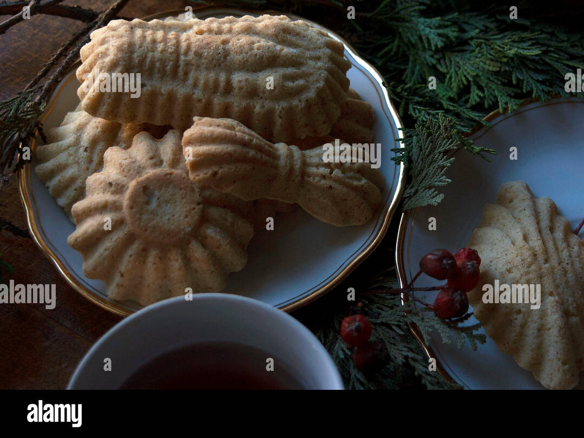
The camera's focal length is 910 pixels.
the white ceramic bowl at (199, 329) z-depth (cm) = 31.8
the dark tea in cup z distance from camera (cm) = 32.6
the gold rimmed plate at (269, 252) distance to camera (cm) = 41.0
the spot at pixel (98, 254) distance to camera (cm) = 38.7
the spot at pixel (386, 17) depth beyond the spot at pixel (556, 338) (cm) = 10.0
estimated depth of the berry cluster at (441, 308) (cm) = 37.8
